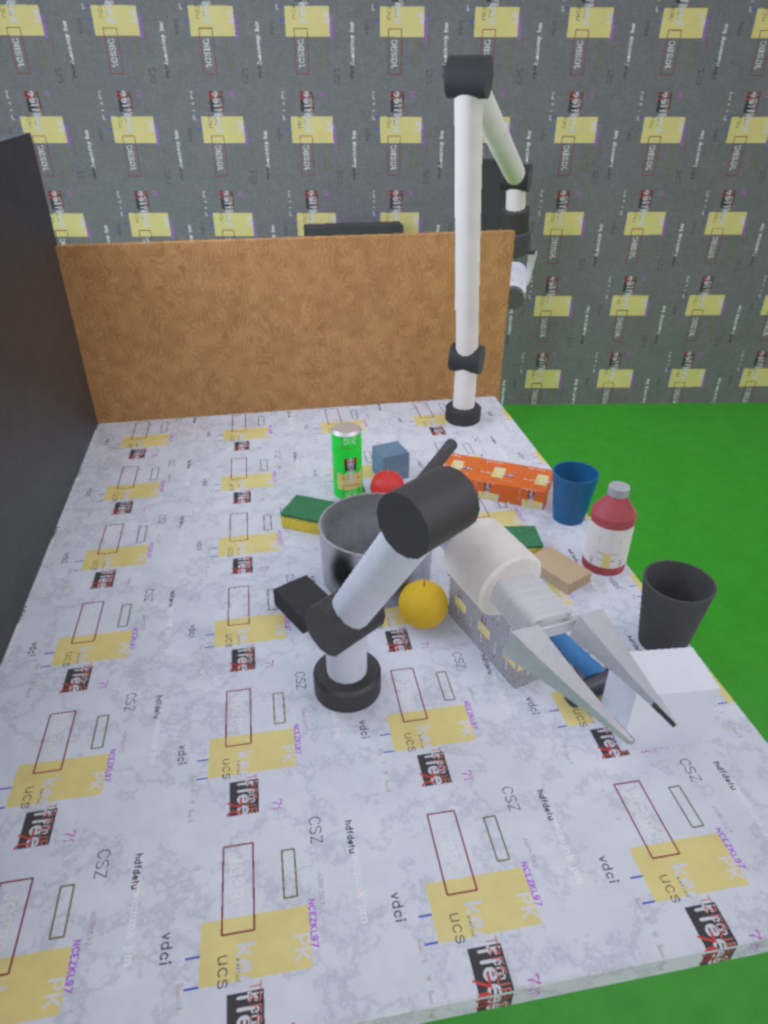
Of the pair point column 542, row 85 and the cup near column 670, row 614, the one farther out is point column 542, row 85.
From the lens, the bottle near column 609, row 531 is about 1.016 m away.
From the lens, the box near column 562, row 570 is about 1.036 m away.
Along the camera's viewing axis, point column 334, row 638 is 0.765 m out.
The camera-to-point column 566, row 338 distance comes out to 3.629 m.
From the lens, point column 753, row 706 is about 2.005 m away.
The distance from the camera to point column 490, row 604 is 0.660 m.
